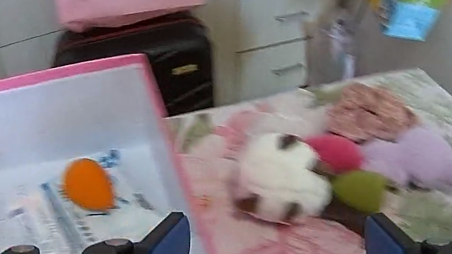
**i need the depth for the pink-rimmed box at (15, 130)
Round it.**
Somewhere near 36 centimetres.

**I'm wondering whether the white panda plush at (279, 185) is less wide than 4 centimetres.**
No

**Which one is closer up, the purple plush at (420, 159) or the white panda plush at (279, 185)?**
The white panda plush sits closer.

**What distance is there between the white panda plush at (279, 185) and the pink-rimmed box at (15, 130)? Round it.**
That's roughly 26 centimetres.

